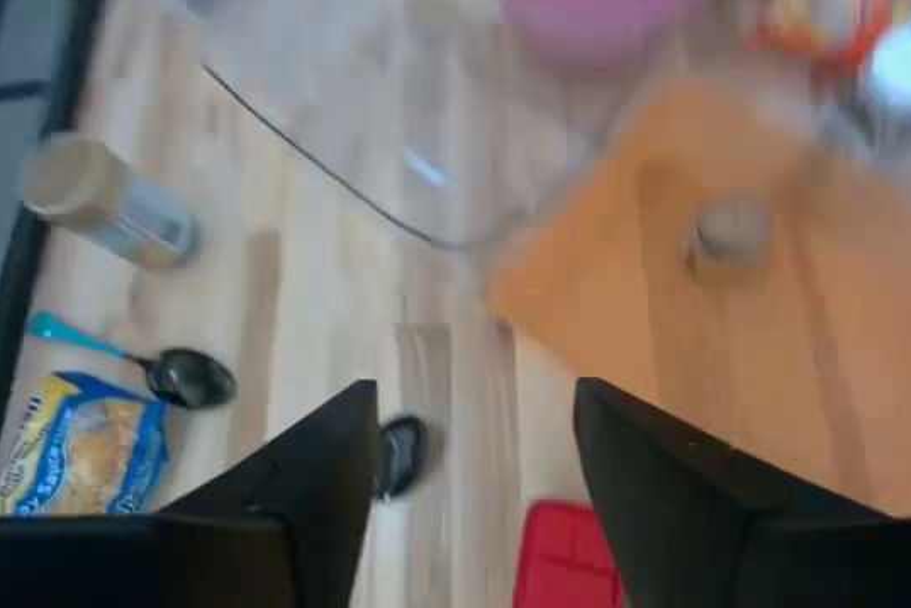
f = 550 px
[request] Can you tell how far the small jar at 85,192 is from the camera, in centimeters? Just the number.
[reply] 34.1
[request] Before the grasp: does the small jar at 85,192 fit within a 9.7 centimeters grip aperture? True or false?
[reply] true
